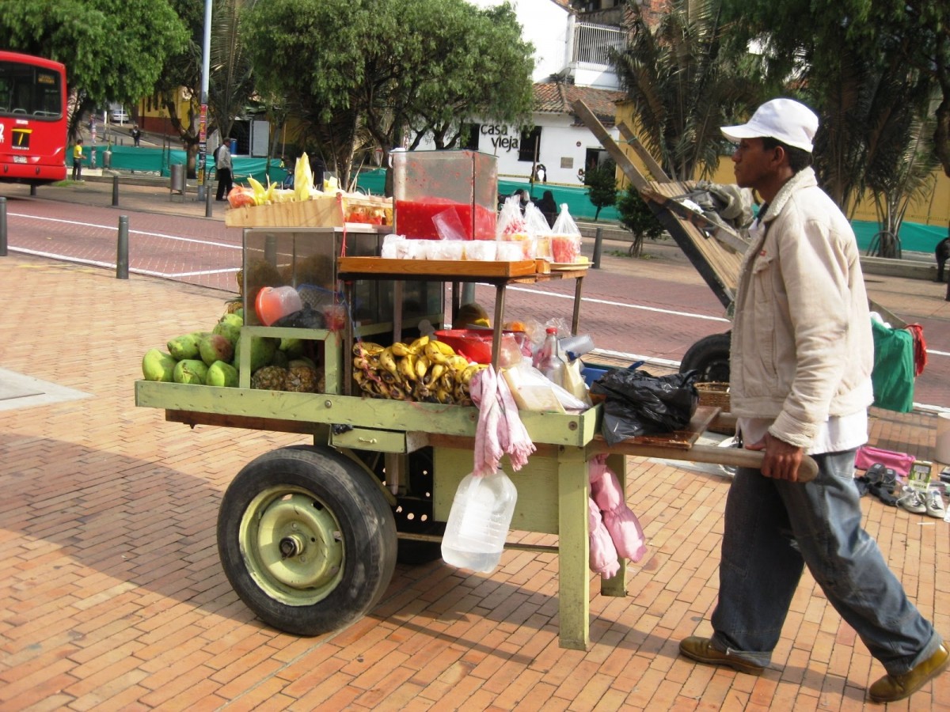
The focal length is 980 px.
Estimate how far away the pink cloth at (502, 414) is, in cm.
343.8
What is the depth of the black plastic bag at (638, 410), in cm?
352.0
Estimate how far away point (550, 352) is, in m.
3.873
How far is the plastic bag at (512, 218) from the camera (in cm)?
386.9
